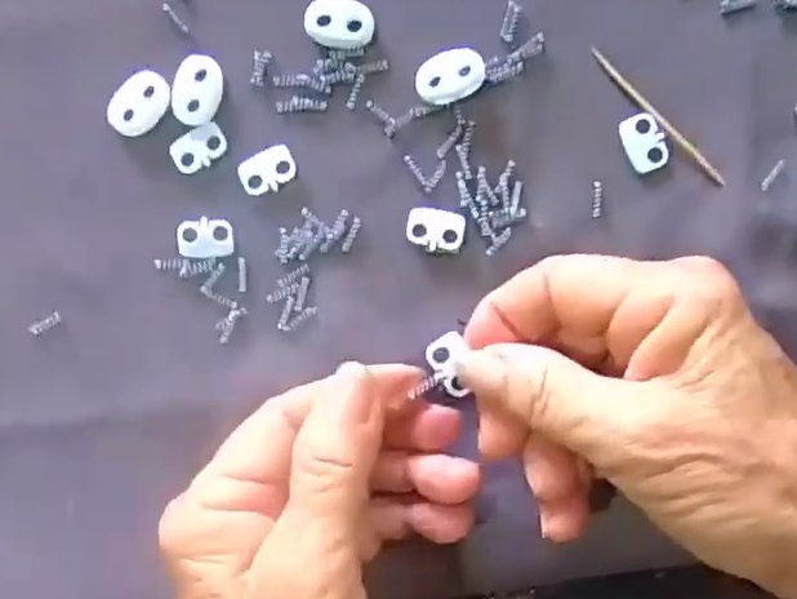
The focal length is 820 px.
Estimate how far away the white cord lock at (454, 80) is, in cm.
26.4
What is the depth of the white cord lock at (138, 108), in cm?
26.9
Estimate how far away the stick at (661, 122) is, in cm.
26.6
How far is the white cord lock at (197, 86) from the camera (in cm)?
26.9
